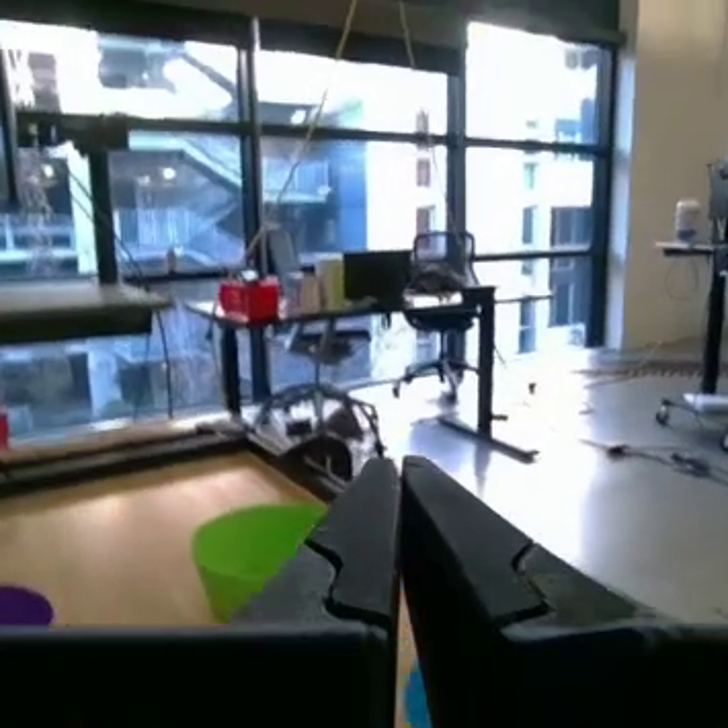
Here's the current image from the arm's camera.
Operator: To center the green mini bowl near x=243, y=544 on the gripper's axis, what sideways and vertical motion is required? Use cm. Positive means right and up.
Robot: (-8.8, -25.9)
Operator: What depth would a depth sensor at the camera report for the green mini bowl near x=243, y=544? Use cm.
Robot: 52.7
